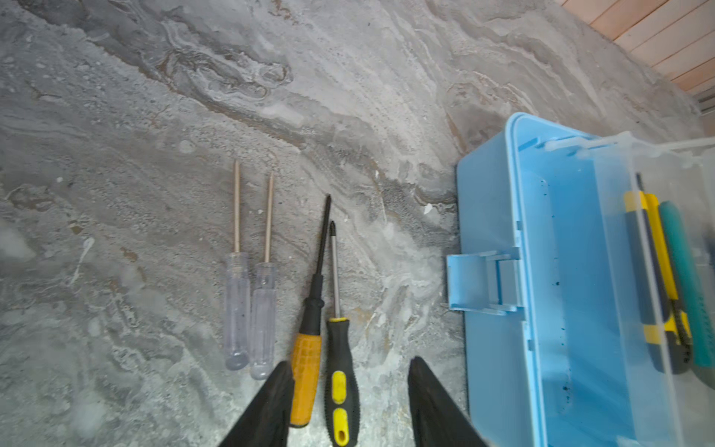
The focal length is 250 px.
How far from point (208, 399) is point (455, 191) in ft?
0.899

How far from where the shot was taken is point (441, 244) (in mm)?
252

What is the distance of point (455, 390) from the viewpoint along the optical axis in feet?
0.760

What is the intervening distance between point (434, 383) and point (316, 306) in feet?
0.412

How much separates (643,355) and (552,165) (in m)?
0.181

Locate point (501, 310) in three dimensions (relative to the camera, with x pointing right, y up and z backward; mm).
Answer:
(116, -57, -193)

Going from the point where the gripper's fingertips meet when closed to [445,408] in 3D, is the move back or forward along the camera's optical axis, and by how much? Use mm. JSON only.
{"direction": "back", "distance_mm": 26}

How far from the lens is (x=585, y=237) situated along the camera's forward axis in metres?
0.269

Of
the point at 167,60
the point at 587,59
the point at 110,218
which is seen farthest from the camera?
the point at 587,59

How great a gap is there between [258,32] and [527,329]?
316mm

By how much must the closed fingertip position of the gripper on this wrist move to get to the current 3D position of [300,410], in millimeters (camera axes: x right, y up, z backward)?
(-33, -63, -76)

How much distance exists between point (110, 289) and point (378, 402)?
8.28 inches

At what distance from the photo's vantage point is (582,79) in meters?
0.382

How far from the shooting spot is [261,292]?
0.598ft

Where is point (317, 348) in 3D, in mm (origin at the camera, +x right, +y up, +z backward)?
(-24, -80, -183)

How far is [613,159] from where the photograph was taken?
23.1 centimetres

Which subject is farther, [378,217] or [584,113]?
[584,113]

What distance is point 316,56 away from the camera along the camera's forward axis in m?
0.241

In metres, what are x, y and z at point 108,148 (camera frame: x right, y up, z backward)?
(-0.170, 0.054, -0.176)

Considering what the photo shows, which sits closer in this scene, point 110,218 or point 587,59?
point 110,218

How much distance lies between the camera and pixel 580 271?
272 millimetres

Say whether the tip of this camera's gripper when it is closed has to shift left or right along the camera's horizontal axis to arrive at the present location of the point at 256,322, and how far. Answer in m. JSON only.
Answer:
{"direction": "left", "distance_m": 0.066}

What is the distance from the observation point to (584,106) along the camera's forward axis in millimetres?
373

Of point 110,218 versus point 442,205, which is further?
point 442,205

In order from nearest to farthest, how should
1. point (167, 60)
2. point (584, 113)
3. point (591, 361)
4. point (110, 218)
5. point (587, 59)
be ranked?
point (110, 218)
point (167, 60)
point (591, 361)
point (584, 113)
point (587, 59)

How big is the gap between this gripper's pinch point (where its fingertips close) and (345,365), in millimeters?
102

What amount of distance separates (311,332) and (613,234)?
0.270m
